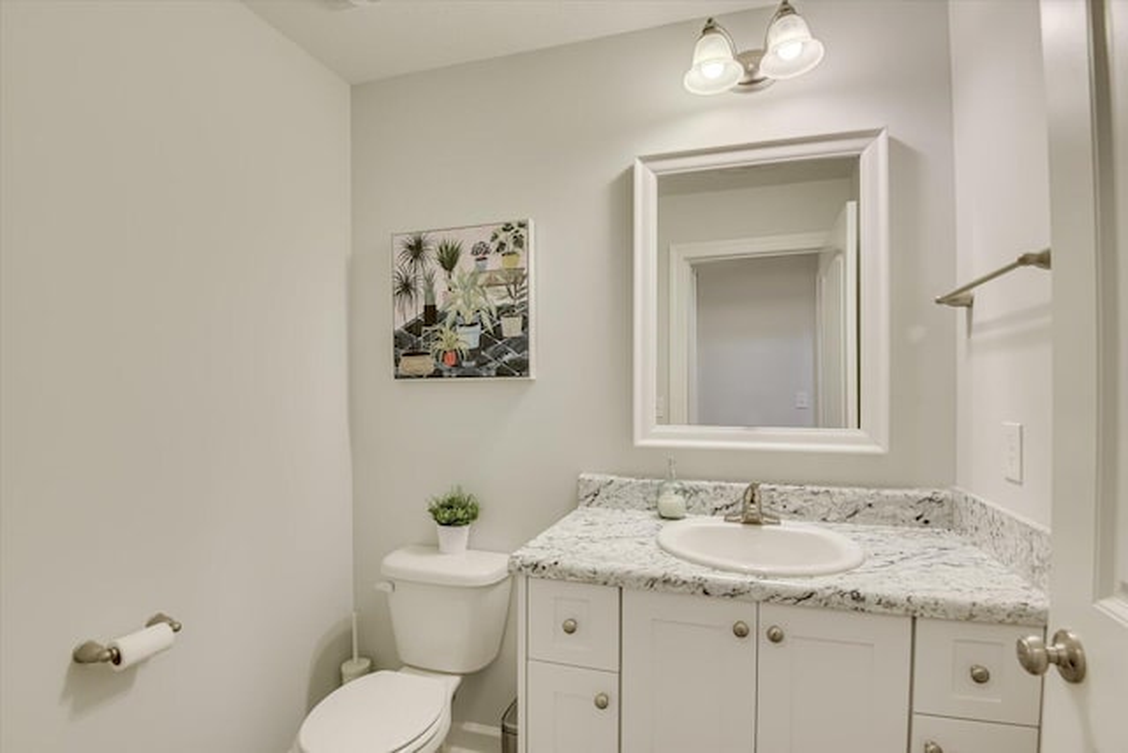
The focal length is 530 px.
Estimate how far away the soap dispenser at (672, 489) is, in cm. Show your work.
Edges: (671, 457), (670, 520)
Actual span ~ 17.8 cm
Apparent span = sqrt((671 - 670)**2 + (520 - 457)**2) = 63 px
Depth = focal length * actual span / apparent span = 530 * 17.8 / 63 = 149.7 cm
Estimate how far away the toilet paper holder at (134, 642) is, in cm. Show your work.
Edges: (75, 663), (181, 623)
Actual span ~ 23.7 cm
Apparent span = sqrt((181 - 75)**2 + (663 - 623)**2) = 113 px
Depth = focal length * actual span / apparent span = 530 * 23.7 / 113 = 111.2 cm
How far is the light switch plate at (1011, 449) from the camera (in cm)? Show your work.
Edges: (1013, 421), (1013, 483)
Actual span ~ 13.0 cm
Apparent span = 483 - 421 = 62 px
Depth = focal length * actual span / apparent span = 530 * 13.0 / 62 = 111.1 cm
